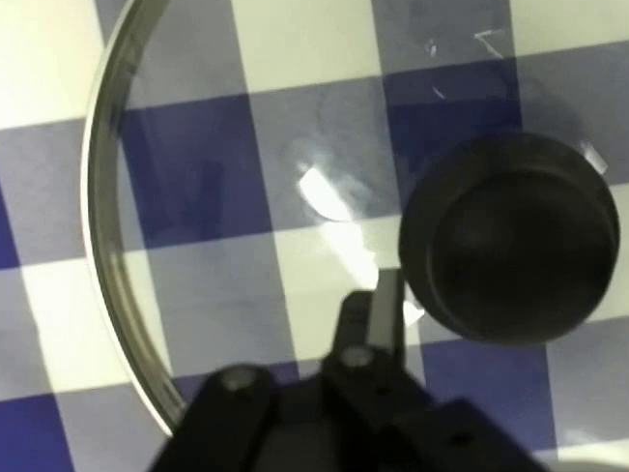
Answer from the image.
(1) Checking: how far is pixel column 564, row 44 from pixel column 84, row 41?
[A] 20.9 cm
[B] 14.8 cm
Solution: [B] 14.8 cm
(2) Tell me how far into the scene pixel column 384, row 119 sits, measured from the camera.
[A] 8.3 cm
[B] 22.2 cm
[C] 36.3 cm
[D] 13.6 cm
Solution: [B] 22.2 cm
(3) I need to know which of pixel column 596, row 258 and pixel column 84, row 41 is farther from the camera.
[A] pixel column 596, row 258
[B] pixel column 84, row 41
Solution: [B] pixel column 84, row 41
(4) What's the distance to pixel column 368, row 22 from the camera position?
[A] 21.6 cm
[B] 31.0 cm
Solution: [A] 21.6 cm
